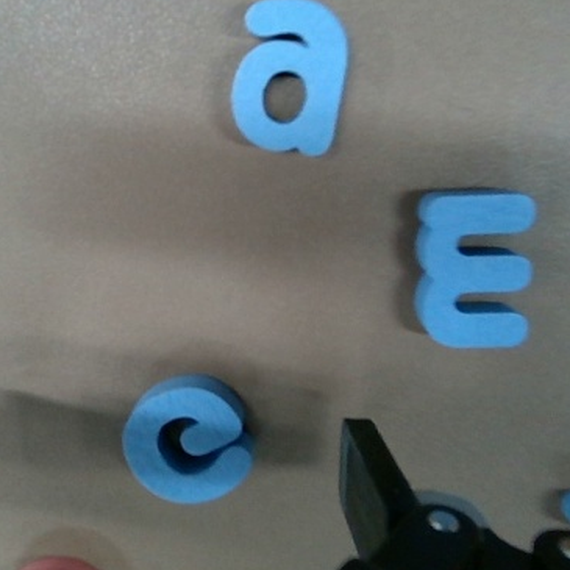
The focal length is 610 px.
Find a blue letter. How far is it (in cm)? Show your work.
Location: (316, 58)
Edges: (239, 66), (342, 83)
Size in the image = √((342 - 239)² + (83 - 66)²) = 104 px
Physical size ≈ 2.3 cm
Depth = focal length · physical size / size in the image = 610 · 2.3 / 104 = 13.5 cm
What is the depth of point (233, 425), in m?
0.150
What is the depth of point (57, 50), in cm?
14.2
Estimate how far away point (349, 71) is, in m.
0.139
